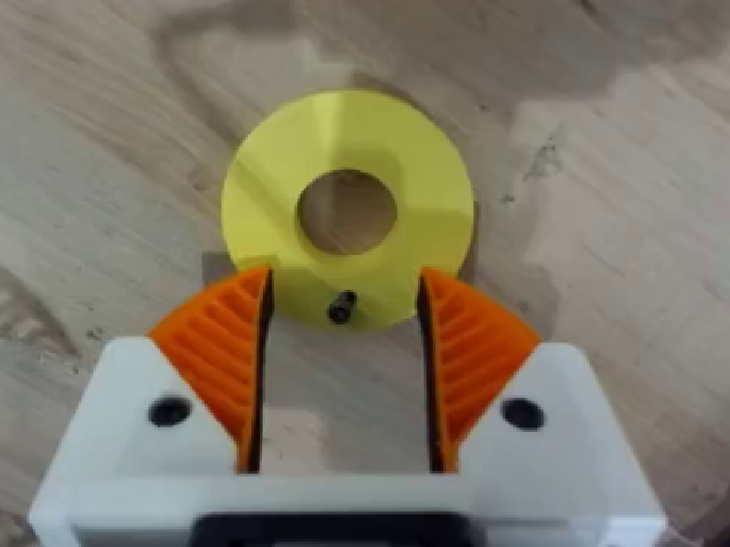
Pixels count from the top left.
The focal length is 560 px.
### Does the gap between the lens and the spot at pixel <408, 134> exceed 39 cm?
No.

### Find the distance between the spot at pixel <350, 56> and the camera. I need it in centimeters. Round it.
Around 19 cm.

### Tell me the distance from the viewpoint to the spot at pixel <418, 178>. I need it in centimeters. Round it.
Around 20 cm.

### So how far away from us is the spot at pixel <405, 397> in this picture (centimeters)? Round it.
Around 25 cm.

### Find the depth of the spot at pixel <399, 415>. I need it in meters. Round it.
Around 0.25 m.

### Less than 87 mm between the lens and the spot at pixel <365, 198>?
No.

